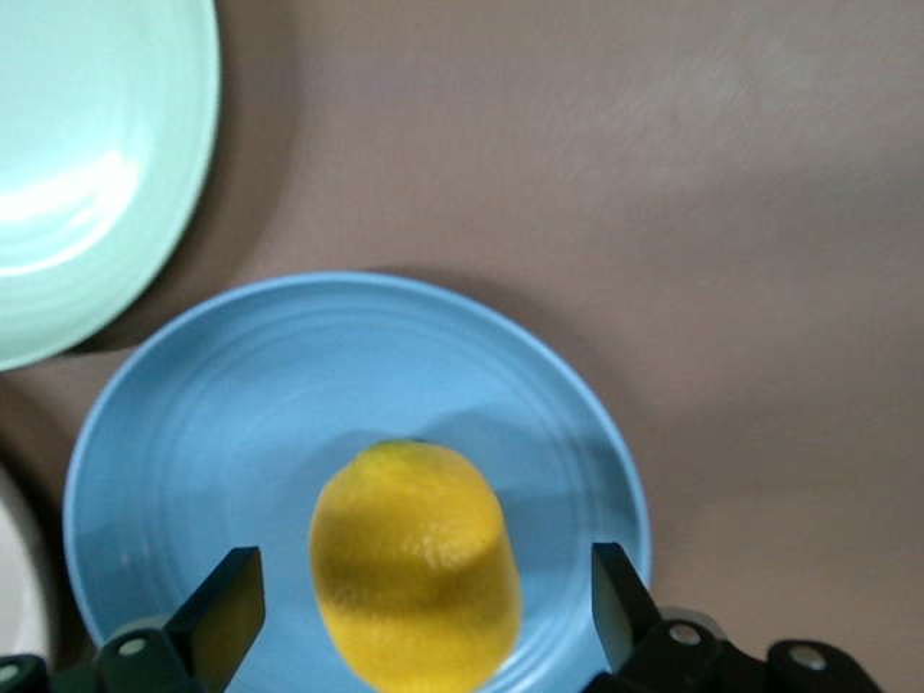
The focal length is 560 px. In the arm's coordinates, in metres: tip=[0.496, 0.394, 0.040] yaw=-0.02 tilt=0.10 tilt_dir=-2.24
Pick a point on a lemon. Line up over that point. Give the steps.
Lemon: pixel (416, 568)
Going straight down, the gripper lands at: (428, 552)
Error right in the image ≈ 0.000 m
Error up in the image ≈ 0.008 m, after correcting for the viewing angle (in raw pixels, the point is below the landing spot)
Image right, in the arm's axes = (cos(yaw), sin(yaw)) = (cos(-0.02), sin(-0.02)) = (1.000, -0.020)
Image up, in the arm's axes = (-sin(yaw), cos(yaw)) = (0.020, 1.000)
Move = error right × image right + error up × image up = 0.000 × (1.000, -0.020) + 0.008 × (0.020, 1.000) = (0.000, 0.008) m
Goal = tip + move = (0.496, 0.394) + (0.000, 0.008) = (0.496, 0.402) m
Distance to move = √(0.000² + 0.008²) = 0.008 m
Lined up before moving (within 0.02 m)? 0.008 < 0.02, so yes
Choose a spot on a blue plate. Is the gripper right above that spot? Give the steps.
Blue plate: pixel (218, 449)
Going straight down, the gripper lands at: (428, 552)
Error right in the image ≈ -0.076 m
Error up in the image ≈ 0.019 m
Image right, in the arm's axes = (cos(yaw), sin(yaw)) = (cos(-0.02), sin(-0.02)) = (1.000, -0.020)
Image up, in the arm's axes = (-sin(yaw), cos(yaw)) = (0.020, 1.000)
Move = error right × image right + error up × image up = -0.076 × (1.000, -0.020) + 0.019 × (0.020, 1.000) = (-0.076, 0.021) m
Goal = tip + move = (0.496, 0.394) + (-0.076, 0.021) = (0.420, 0.415) m
Distance to move = √((-0.076)² + 0.021²) = 0.079 m
Lined up (within 0.02 m)? 0.079 ≥ 0.02, so no
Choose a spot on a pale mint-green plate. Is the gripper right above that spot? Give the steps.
Pale mint-green plate: pixel (87, 158)
Going straight down, the gripper lands at: (428, 552)
Error right in the image ≈ -0.109 m
Error up in the image ≈ 0.117 m
Image right, in the arm's axes = (cos(yaw), sin(yaw)) = (cos(-0.02), sin(-0.02)) = (1.000, -0.020)
Image up, in the arm's axes = (-sin(yaw), cos(yaw)) = (0.020, 1.000)
Move = error right × image right + error up × image up = -0.109 × (1.000, -0.020) + 0.117 × (0.020, 1.000) = (-0.107, 0.119) m
Goal = tip + move = (0.496, 0.394) + (-0.107, 0.119) = (0.389, 0.513) m
Distance to move = √((-0.107)² + 0.119²) = 0.160 m
Lined up (within 0.02 m)? 0.160 ≥ 0.02, so no
